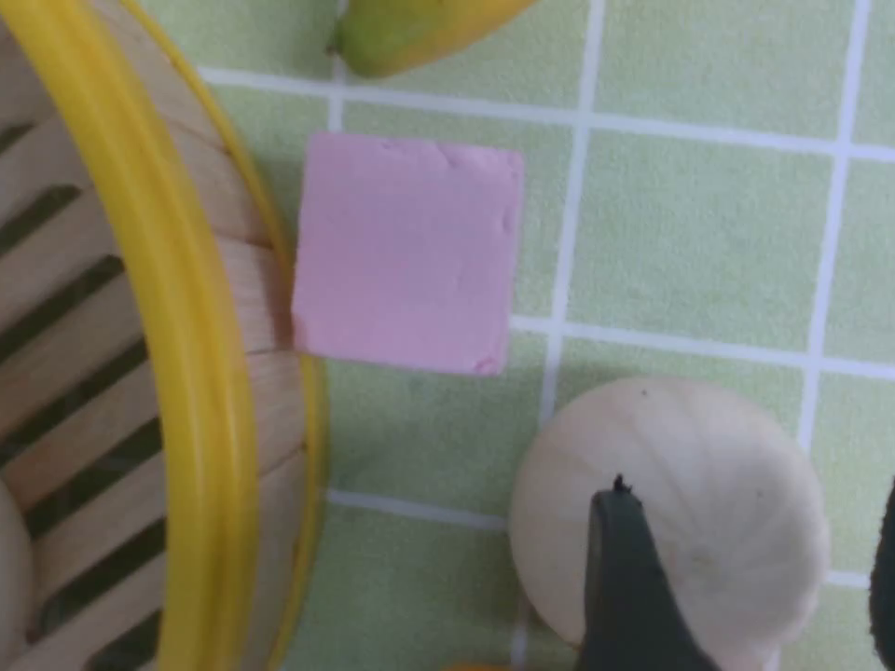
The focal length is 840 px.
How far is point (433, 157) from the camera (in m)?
0.141
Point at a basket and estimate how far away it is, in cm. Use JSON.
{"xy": [54, 267], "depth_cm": 15.7}
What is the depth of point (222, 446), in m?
0.117
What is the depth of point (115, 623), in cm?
15.7
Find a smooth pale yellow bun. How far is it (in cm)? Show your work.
Pixel: (667, 431)
Edges: (513, 491), (829, 546)
Span in the image = √((829 - 513)² + (546 - 491)²) = 321 px
Actual span ≈ 5.4 cm
Depth = focal length × actual span / span in the image = 840 × 5.4 / 321 = 14.1 cm
